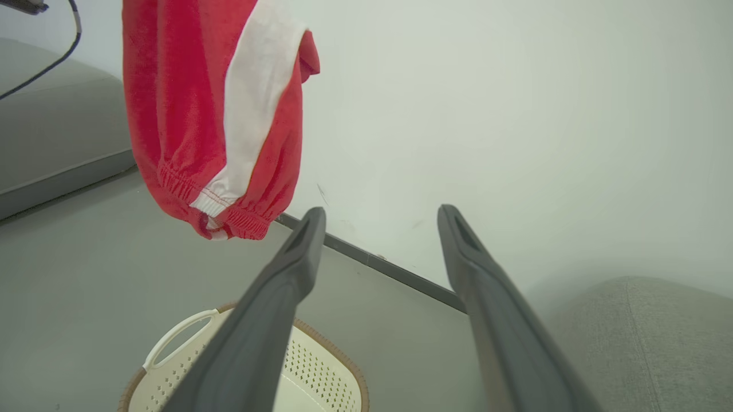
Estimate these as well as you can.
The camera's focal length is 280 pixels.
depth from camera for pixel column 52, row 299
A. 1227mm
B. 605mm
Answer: B
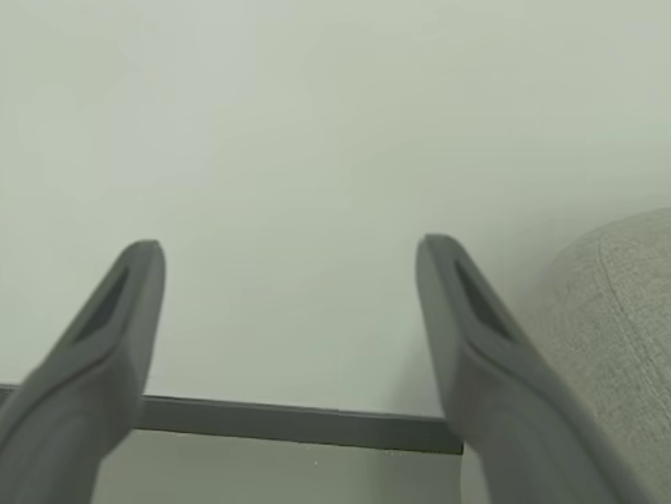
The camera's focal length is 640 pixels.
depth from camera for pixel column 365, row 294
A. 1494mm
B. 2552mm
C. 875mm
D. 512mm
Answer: D
